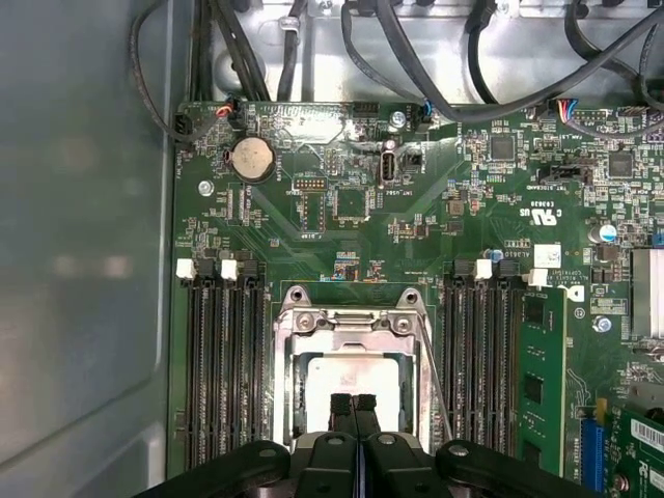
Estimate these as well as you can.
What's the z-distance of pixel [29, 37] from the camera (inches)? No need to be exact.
4
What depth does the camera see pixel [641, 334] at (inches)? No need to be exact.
8
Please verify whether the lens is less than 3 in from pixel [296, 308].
No
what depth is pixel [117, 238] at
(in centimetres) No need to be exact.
16
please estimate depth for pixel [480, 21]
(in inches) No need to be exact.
8
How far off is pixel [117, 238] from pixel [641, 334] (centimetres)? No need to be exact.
24
